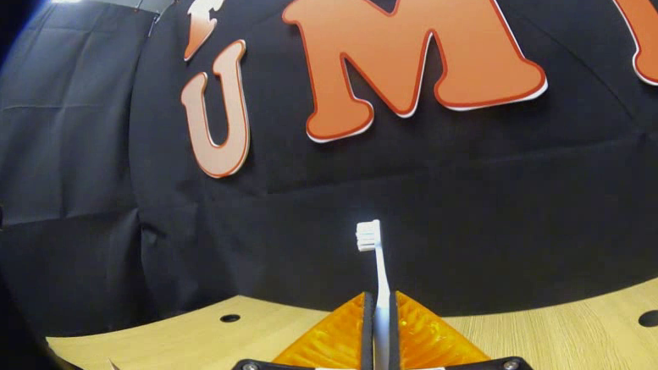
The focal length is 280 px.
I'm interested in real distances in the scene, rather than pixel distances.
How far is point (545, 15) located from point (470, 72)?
6.23 inches

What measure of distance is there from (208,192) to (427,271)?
541 mm

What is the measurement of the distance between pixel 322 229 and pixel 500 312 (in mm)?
351

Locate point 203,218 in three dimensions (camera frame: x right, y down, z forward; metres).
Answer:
(-0.354, 0.103, 0.698)

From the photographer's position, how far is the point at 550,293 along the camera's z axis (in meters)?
0.28

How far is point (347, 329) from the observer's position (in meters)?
0.10

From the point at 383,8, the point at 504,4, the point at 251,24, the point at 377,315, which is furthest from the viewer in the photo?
the point at 251,24

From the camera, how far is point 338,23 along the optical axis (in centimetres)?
35.9

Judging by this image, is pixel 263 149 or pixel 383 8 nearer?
pixel 383 8

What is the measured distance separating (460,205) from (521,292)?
0.20 m

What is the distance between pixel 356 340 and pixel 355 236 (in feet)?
1.14

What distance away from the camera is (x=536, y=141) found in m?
0.26

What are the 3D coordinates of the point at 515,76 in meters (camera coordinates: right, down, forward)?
(0.223, -0.155, 0.251)

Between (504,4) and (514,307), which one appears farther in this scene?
(514,307)

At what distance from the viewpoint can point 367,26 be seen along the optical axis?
33.7cm

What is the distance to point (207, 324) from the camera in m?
0.49

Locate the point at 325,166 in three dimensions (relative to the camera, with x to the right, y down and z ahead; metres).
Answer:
(-0.006, -0.034, 0.436)

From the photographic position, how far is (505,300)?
1.066 feet

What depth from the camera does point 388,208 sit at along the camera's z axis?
0.40 m

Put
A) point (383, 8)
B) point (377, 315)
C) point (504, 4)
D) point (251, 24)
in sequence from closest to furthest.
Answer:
point (377, 315) → point (504, 4) → point (383, 8) → point (251, 24)

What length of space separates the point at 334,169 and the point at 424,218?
164 mm

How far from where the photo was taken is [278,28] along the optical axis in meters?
0.43
